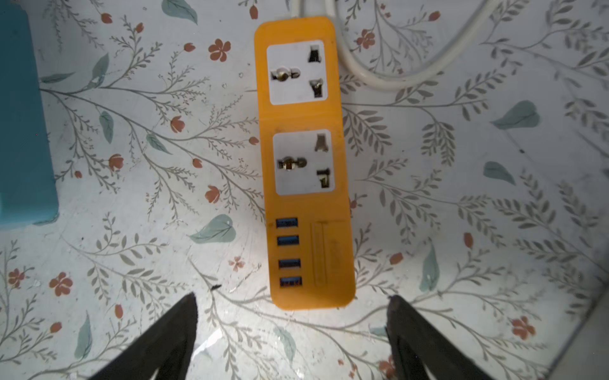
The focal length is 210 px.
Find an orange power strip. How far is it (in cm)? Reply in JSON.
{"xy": [311, 275], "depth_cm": 12.1}
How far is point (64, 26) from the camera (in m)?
0.17
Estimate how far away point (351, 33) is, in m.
0.15
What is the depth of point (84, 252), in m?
0.16
